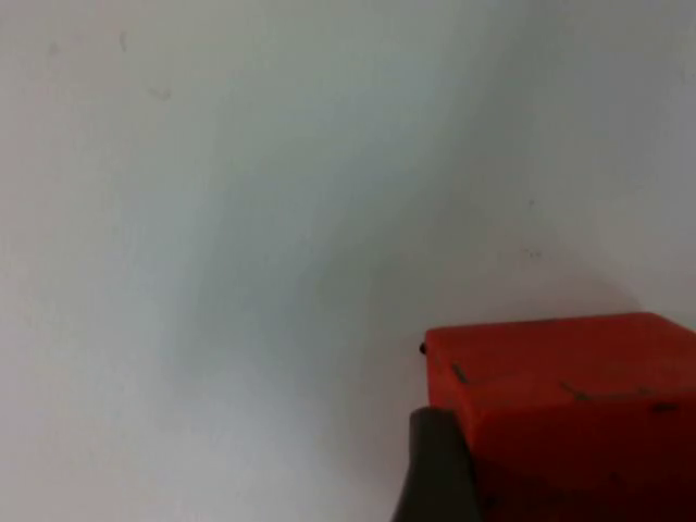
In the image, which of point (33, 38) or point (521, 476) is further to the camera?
point (33, 38)

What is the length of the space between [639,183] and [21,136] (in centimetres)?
13.1

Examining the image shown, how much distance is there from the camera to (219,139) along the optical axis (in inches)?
5.53

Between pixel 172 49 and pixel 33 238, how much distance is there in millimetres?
50

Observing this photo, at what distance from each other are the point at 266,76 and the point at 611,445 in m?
0.096

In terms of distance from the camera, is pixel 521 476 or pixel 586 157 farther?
pixel 586 157

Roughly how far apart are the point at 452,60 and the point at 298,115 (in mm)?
34

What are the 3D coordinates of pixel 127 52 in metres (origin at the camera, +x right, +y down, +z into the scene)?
(-0.045, -0.047, 0.137)

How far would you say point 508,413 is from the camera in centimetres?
9.6

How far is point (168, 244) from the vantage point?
5.66 inches

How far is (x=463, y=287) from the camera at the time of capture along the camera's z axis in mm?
148

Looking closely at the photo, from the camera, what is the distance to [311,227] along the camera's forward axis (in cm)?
14.4

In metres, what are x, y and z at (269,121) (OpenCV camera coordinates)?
(-0.016, -0.034, 0.140)

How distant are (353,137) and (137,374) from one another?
2.79 inches

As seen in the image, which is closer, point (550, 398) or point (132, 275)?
point (550, 398)

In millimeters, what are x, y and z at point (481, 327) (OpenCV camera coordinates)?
(29, 11, 145)

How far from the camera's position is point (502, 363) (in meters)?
0.117

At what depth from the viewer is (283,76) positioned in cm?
13.9

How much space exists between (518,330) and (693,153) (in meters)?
0.054

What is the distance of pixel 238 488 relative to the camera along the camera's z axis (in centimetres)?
15.4

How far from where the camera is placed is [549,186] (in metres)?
0.144
